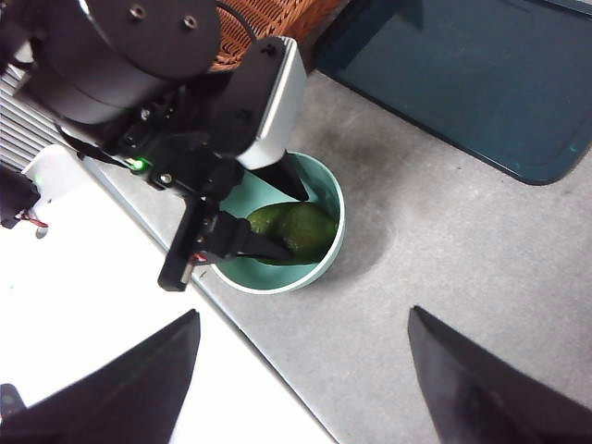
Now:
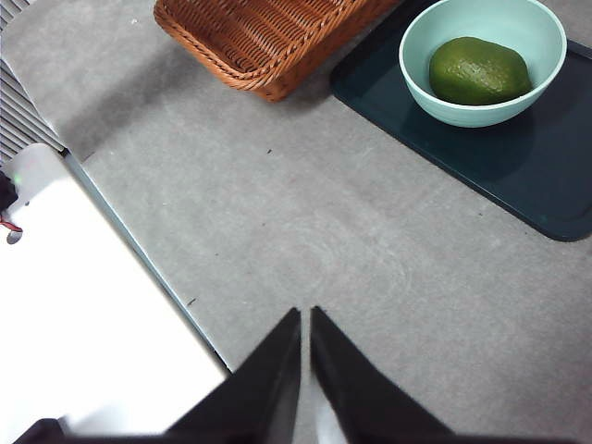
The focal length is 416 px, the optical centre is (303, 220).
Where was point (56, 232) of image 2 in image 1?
[78, 224]
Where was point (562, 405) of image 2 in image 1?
[541, 335]
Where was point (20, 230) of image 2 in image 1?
[46, 226]
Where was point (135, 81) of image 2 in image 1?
hidden
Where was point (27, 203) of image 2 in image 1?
[49, 201]
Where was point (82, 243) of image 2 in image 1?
[102, 232]
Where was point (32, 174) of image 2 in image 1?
[52, 175]
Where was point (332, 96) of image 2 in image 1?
[316, 70]
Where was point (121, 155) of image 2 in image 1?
hidden
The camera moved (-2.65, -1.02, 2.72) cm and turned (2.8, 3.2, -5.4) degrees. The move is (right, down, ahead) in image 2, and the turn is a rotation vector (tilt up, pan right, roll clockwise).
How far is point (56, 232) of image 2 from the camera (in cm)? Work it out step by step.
Match in image 1: (78, 224)
Lens distortion: small
Corrected for the turn = (78, 224) rotated by (-2.8, -3.2, 5.4) degrees = (47, 222)
Disparity in y = 222 - 232 = -10 px
Pixels from centre = 222 - 220 = 2 px
Depth = (focal length × move down - pixels from centre × move ahead) / disparity = (416 × (-1.02) - 2 × 2.72) / (-10) = (-424.32 - 5.44) / (-10) = -429.76 / (-10) = 43.0 cm
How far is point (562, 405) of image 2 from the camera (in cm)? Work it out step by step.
Match in image 1: (541, 335)
Lens distortion: small
Corrected for the turn = (541, 335) rotated by (-2.8, -3.2, 5.4) degrees = (502, 374)
Disparity in x = 502 - 562 = -60 px
Pixels from centre = 502 - 303 = 199 px
Depth = (focal length × move right - pixels from centre × move ahead) / disparity = (416 × (-2.65) - 199 × 2.72) / (-60) = (-1102.4 - 541.28) / (-60) = -1643.68 / (-60) = 27.4 cm
